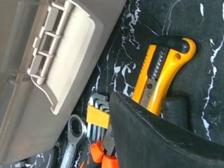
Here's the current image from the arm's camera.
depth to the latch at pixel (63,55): 9.1 inches.
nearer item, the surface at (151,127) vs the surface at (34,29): The surface at (151,127).
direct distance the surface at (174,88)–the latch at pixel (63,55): 4.2 inches.
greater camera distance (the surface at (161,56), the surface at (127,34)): The surface at (127,34).
